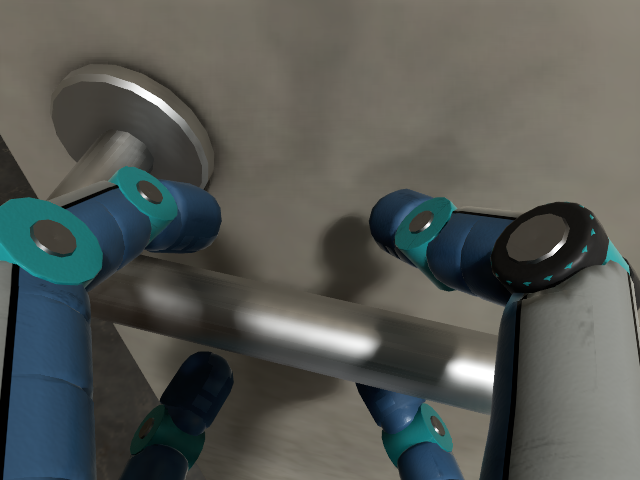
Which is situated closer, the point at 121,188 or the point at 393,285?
the point at 121,188

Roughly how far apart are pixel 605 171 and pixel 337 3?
0.267ft

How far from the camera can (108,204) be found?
78 mm

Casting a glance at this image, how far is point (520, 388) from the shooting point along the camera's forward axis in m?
0.053

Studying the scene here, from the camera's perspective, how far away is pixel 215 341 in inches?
4.32

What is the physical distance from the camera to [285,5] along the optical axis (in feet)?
0.367

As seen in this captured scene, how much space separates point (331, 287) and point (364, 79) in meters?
0.097

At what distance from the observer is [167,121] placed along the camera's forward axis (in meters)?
0.137

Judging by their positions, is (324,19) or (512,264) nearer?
(512,264)

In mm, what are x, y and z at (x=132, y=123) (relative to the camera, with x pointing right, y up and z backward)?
(-55, 34, -141)

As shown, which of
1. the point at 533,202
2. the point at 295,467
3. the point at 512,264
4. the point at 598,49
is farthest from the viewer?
the point at 295,467

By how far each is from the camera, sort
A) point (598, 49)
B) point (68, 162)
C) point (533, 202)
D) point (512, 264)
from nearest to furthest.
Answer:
point (512, 264), point (598, 49), point (533, 202), point (68, 162)

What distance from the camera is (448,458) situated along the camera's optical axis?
0.118 m

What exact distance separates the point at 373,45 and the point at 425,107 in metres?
0.021

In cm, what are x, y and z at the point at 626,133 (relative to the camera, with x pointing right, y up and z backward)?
(7.4, 2.6, -11.6)

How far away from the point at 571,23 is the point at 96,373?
48.71 inches

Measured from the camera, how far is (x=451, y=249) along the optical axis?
0.265 feet

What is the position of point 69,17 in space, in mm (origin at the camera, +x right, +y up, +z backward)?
(-67, 60, -128)

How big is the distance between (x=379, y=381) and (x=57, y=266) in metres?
0.070

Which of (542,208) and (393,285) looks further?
(393,285)

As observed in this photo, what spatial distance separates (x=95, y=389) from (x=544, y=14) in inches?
48.06

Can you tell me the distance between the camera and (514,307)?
0.201ft

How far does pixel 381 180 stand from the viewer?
0.480 feet
